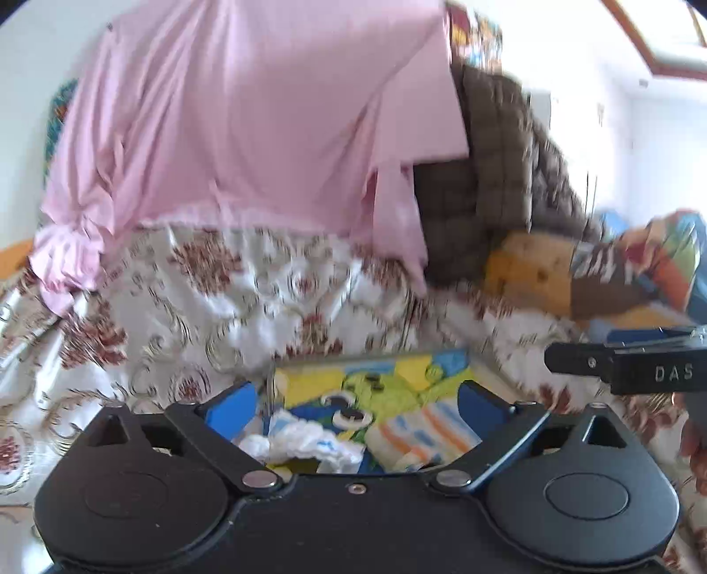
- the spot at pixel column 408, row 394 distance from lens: 47.9 cm
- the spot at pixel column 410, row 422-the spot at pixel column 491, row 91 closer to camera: the spot at pixel column 410, row 422
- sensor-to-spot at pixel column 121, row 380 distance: 36.0 cm
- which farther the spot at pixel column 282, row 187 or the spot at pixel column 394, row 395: the spot at pixel column 282, row 187
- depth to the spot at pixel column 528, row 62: 122.1 cm
